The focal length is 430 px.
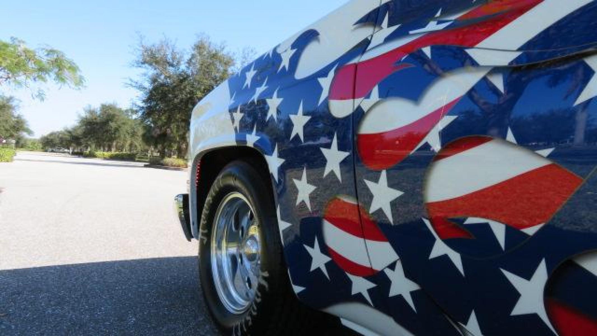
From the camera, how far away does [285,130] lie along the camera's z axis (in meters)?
1.81

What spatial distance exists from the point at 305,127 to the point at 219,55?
32.1 metres

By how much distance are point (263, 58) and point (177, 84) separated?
30641 mm

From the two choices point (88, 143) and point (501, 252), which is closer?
point (501, 252)

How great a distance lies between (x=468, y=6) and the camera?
1.20 m

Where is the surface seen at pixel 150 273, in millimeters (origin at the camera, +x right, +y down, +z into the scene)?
(-1283, 915, 3746)

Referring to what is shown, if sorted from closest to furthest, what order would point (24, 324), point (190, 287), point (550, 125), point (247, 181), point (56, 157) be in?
point (550, 125) → point (247, 181) → point (24, 324) → point (190, 287) → point (56, 157)

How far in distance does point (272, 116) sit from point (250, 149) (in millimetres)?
421

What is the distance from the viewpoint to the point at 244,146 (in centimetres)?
219

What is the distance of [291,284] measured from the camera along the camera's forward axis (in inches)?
72.7

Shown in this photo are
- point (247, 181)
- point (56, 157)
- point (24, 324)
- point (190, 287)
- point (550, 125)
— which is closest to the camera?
point (550, 125)

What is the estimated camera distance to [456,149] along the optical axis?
1.11m

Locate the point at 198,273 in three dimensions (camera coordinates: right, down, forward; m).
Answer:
(-0.89, 0.93, 3.84)

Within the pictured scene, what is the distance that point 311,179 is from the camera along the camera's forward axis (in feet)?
5.40

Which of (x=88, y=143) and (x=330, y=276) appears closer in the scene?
(x=330, y=276)

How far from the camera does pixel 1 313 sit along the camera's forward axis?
2.71 metres

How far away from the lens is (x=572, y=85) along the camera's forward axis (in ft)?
3.00

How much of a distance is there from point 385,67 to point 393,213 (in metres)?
0.47

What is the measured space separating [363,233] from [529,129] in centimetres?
61

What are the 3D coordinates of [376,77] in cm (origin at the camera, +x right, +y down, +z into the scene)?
(25, -29, 140)

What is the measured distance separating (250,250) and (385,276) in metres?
1.14

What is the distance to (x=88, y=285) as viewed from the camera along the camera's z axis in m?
3.31
